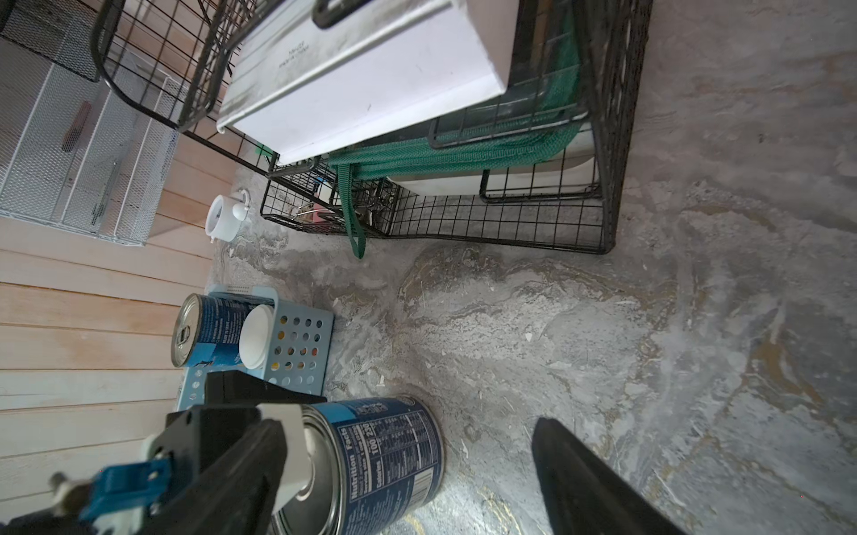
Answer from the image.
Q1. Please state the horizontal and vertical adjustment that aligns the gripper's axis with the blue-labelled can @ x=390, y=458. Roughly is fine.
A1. Just 2 centimetres to the left and 11 centimetres down.

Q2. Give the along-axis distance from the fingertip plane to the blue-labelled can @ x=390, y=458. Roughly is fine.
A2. About 6 centimetres.

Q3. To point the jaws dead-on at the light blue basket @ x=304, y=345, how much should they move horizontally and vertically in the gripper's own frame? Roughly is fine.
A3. Aligning the claw with the light blue basket @ x=304, y=345 in gripper coordinates takes 12 centimetres to the left and 14 centimetres down.

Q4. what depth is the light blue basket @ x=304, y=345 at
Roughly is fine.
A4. About 34 centimetres.

